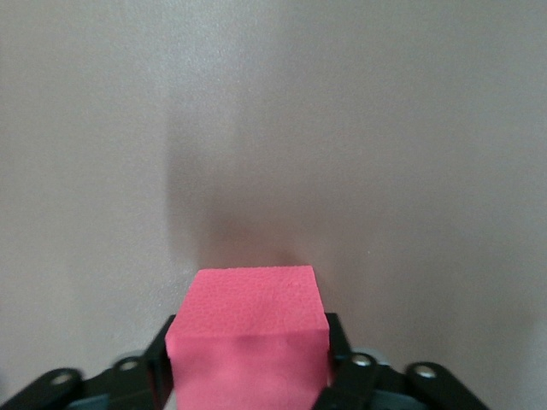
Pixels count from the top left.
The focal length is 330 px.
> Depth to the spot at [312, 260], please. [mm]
The spot at [312, 260] sits about 174 mm away.
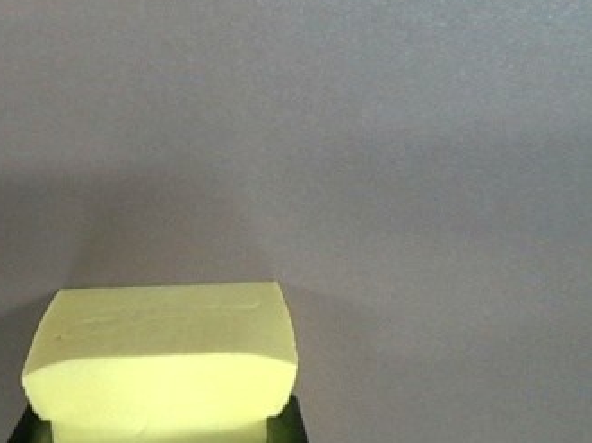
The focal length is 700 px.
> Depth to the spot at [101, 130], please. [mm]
The spot at [101, 130] sits about 187 mm away.
